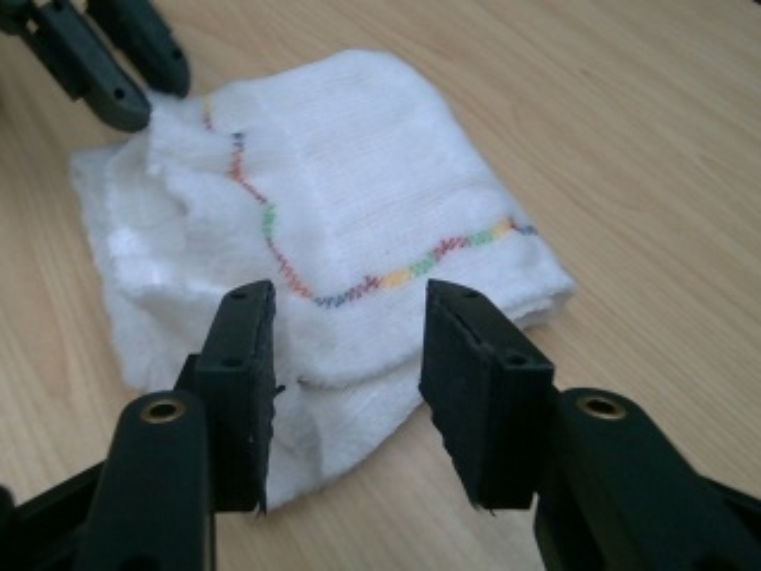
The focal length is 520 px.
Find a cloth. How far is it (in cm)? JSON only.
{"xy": [305, 179], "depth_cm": 17.2}
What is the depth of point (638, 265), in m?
0.206
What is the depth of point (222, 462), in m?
0.073
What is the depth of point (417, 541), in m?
0.141
